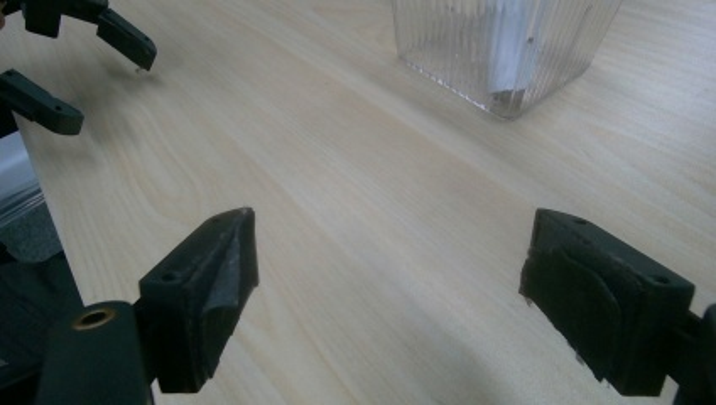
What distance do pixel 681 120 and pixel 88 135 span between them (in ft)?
1.209

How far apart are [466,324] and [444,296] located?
0.57 inches

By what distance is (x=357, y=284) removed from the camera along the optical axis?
0.547 feet

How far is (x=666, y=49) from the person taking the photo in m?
0.228

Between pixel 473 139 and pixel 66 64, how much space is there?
348 mm

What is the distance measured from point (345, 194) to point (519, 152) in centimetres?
9.6

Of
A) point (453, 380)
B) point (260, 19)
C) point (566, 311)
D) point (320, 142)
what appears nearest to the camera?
point (566, 311)

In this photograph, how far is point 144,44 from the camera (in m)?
0.261

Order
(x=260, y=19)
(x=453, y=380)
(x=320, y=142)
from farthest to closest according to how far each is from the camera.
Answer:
(x=260, y=19) > (x=320, y=142) > (x=453, y=380)

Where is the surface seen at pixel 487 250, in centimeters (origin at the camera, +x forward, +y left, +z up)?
(16.7, -5.9, -2.2)

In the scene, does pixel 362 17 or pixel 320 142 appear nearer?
pixel 320 142

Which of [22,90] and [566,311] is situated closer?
[566,311]

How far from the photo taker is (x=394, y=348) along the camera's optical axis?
0.487 ft

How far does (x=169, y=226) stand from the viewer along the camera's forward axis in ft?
0.658

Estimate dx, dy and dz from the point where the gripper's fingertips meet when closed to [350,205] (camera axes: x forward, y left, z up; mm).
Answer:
(80, 12, 5)

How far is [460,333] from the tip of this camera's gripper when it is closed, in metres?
0.068

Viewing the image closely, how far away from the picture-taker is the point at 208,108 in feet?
0.842

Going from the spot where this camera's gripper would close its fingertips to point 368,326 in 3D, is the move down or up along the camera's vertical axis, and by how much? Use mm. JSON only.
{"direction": "down", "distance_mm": 46}

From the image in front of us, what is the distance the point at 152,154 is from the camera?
0.776ft

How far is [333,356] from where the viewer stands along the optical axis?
150 mm

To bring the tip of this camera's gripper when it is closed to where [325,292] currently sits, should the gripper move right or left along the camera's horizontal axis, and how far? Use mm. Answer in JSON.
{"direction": "left", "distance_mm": 23}

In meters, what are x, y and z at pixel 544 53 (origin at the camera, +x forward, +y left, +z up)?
(0.177, -0.091, 0.072)

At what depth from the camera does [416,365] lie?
0.472 ft

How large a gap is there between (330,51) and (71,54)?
9.54 inches

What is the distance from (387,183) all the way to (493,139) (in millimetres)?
66

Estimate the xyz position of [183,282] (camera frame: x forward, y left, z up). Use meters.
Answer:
(0.064, 0.031, -0.014)

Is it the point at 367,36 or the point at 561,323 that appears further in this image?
the point at 367,36
